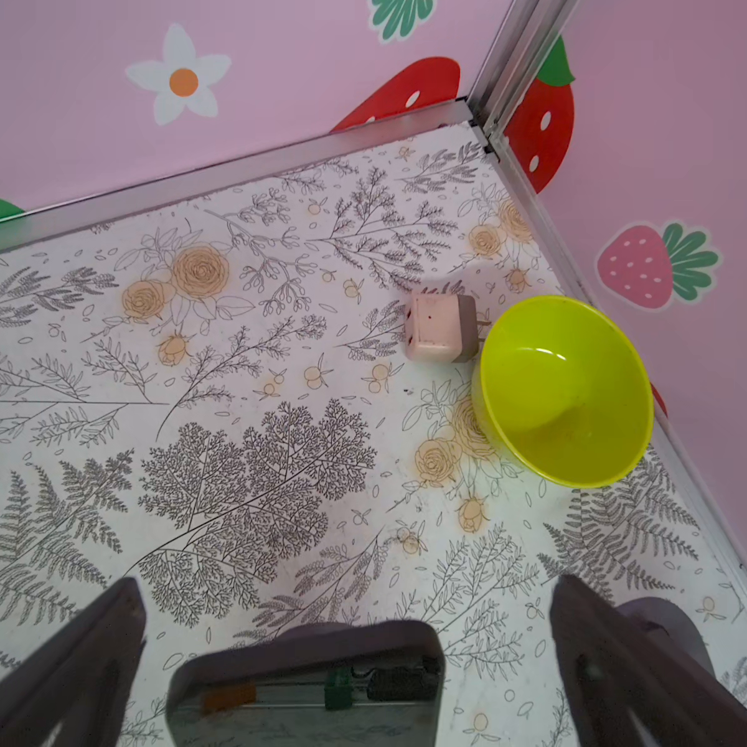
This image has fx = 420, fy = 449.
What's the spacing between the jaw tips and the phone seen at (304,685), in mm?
25
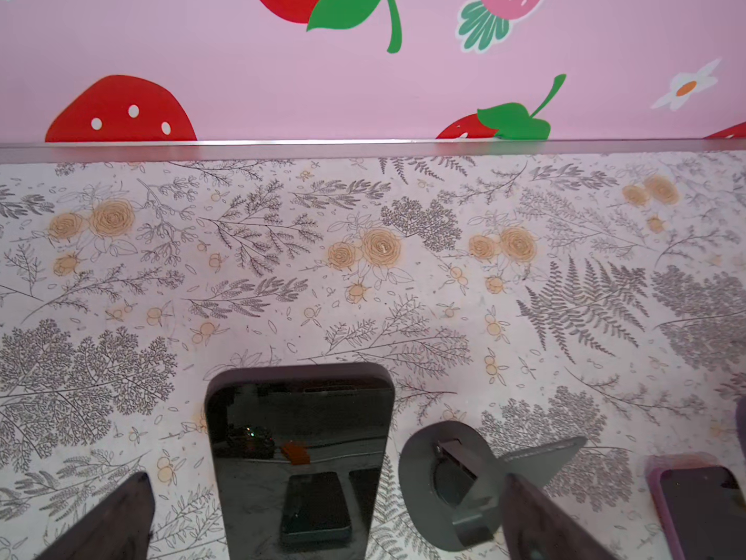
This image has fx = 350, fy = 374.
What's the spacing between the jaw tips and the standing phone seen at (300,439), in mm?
47
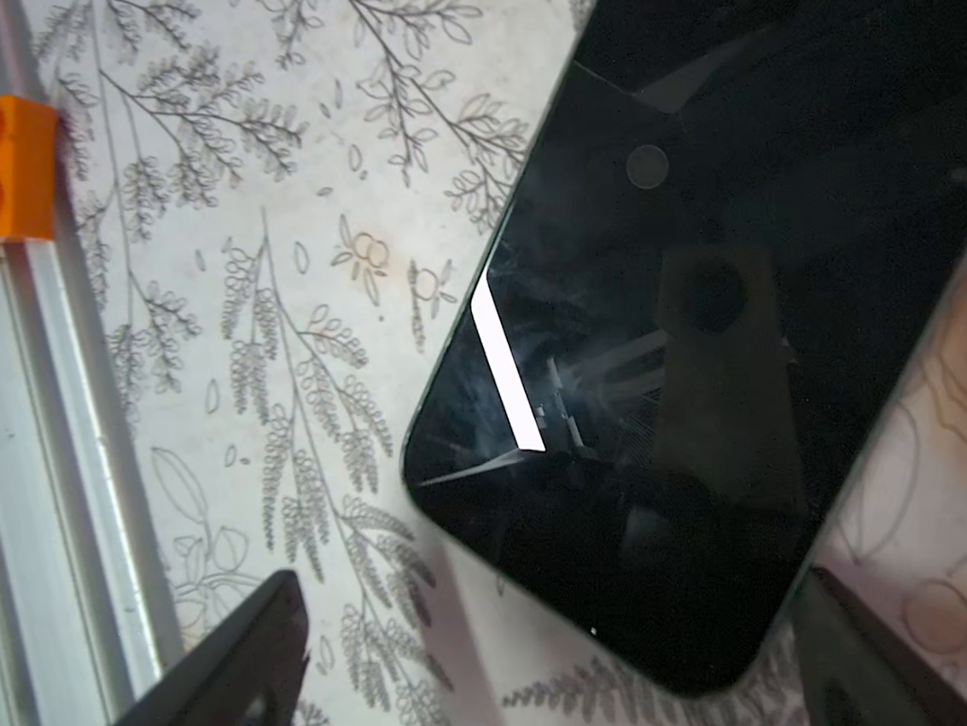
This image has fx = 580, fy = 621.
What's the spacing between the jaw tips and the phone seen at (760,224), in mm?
70
